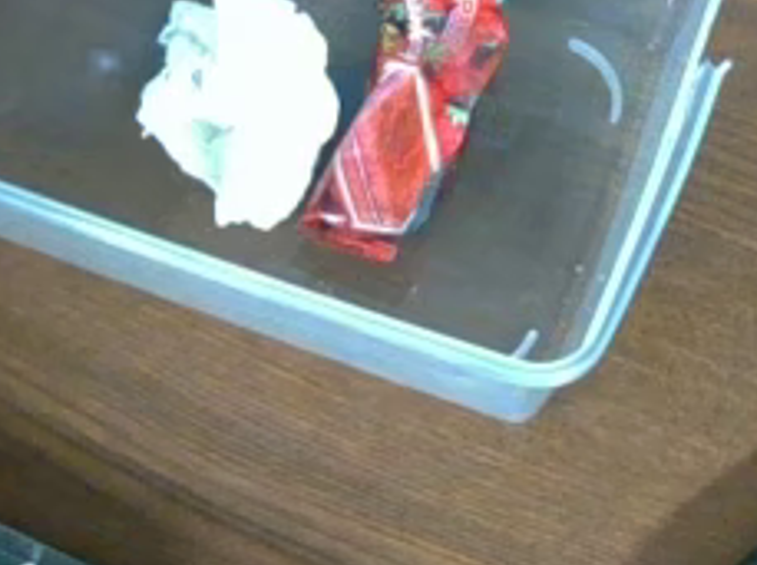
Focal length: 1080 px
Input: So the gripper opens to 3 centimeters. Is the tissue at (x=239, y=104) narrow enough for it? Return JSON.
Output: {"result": false}
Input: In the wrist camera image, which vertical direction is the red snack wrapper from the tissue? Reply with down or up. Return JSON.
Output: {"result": "up"}
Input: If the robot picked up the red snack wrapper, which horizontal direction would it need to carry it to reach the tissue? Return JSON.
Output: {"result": "left"}
